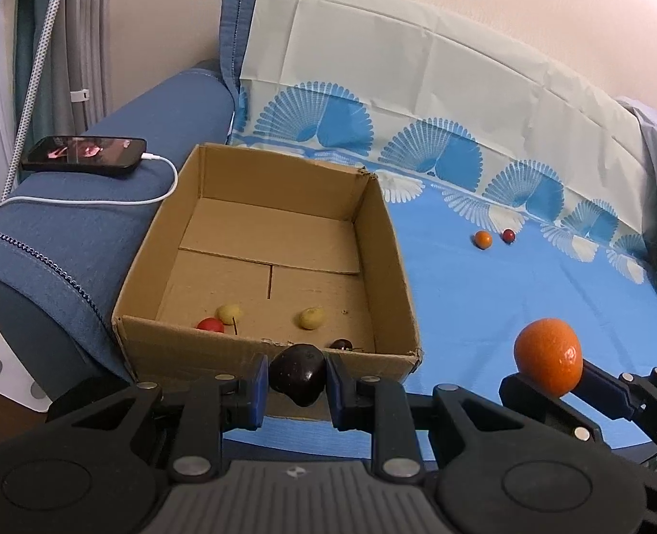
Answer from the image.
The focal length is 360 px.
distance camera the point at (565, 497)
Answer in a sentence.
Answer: The point at (565, 497) sits about 4.3 cm away.
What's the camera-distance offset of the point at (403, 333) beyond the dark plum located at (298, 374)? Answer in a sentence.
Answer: It's 23.6 cm farther away.
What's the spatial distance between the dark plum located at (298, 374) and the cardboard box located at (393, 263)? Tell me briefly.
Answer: Estimated: 31.3 cm.
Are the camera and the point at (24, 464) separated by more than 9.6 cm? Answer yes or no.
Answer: No
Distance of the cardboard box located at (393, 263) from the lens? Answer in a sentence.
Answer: That's 42.3 cm.
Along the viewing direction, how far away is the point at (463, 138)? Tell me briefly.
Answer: Estimated at 79.3 cm.
